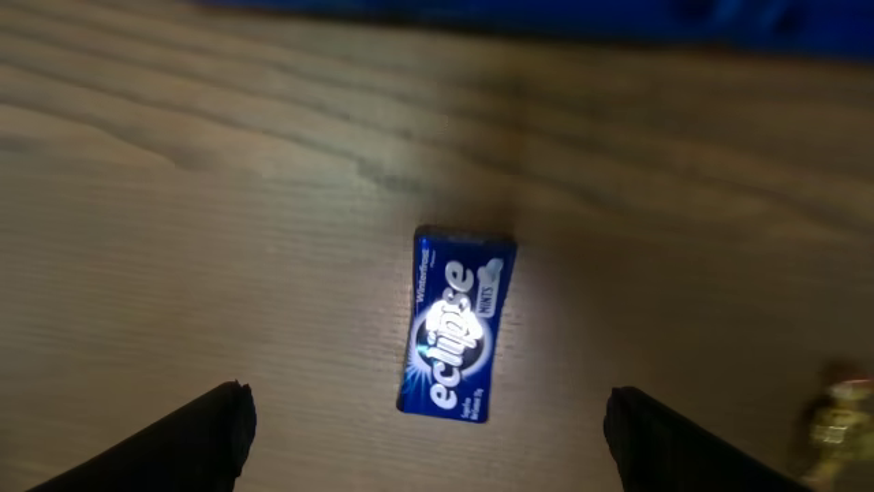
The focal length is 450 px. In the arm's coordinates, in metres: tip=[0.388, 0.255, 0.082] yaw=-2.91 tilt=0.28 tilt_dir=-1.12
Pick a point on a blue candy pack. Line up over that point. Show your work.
Blue candy pack: pixel (460, 324)
Where the gripper would land: (449, 291)
Offset right in the image ≈ 0.004 m
Offset up in the image ≈ -0.012 m
Image right, in the arm's axes = (cos(yaw), sin(yaw)) = (cos(-2.91), sin(-2.91)) = (-0.973, -0.230)
Image up, in the arm's axes = (-sin(yaw), cos(yaw)) = (0.230, -0.973)
Move = offset right * image right + offset up * image up = 0.004 * (-0.973, -0.230) + (-0.012) * (0.230, -0.973) = (-0.007, 0.011) m
Target = tip + move = (0.388, 0.255) + (-0.007, 0.011) = (0.381, 0.266) m
Distance to move = sqrt((-0.007)^2 + 0.011^2) = 0.013 m
Lined up before moving (within 0.02 m)? 0.013 < 0.02, so yes
